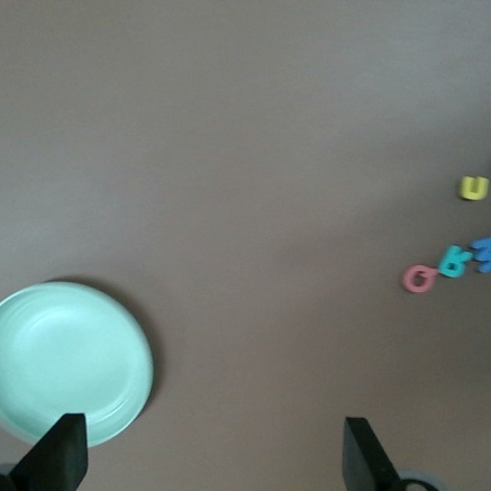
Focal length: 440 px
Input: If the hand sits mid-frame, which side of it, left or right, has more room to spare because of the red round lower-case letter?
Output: Left.
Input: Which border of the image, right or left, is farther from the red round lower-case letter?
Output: Left.
